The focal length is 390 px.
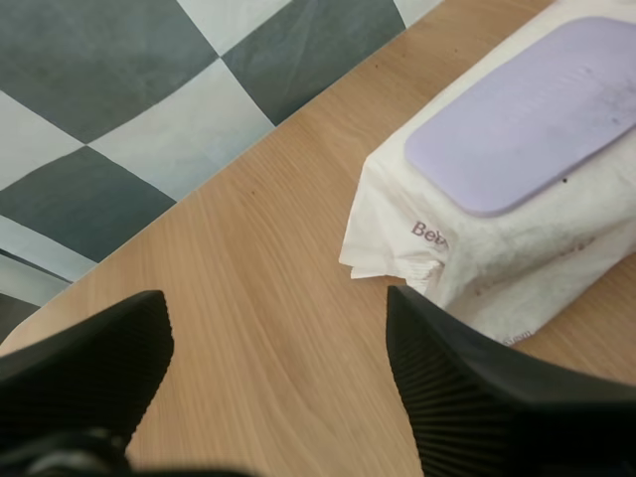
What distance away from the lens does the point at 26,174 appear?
0.363 metres

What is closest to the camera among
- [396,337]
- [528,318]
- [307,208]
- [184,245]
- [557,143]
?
[396,337]

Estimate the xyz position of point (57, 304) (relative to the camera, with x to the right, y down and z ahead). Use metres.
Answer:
(-0.274, 0.069, 0.391)

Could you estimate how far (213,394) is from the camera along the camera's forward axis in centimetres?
25.3

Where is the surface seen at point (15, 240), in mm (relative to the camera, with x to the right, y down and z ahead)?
(-338, 4, 418)

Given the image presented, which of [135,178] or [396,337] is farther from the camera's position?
[135,178]

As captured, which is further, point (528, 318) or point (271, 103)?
point (271, 103)

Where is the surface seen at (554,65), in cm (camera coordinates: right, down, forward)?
(10.1, -7.6, 16.9)

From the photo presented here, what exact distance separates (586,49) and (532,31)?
0.039 meters

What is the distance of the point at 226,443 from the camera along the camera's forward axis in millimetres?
231

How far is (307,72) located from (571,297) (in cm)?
29.1

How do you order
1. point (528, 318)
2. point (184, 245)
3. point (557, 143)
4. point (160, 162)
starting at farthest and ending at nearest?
point (160, 162) → point (184, 245) → point (528, 318) → point (557, 143)

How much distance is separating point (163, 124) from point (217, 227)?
112mm

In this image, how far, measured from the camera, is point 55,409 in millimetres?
69

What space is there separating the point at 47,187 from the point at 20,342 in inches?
6.22

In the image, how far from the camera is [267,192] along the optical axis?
13.04 inches

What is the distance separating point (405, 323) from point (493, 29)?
0.989ft

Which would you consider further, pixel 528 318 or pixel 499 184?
pixel 528 318

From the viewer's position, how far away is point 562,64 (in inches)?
6.58

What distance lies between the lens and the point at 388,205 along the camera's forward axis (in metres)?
0.207

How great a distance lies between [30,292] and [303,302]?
389 millimetres

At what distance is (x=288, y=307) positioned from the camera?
0.261m

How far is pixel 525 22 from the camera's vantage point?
29.6 centimetres
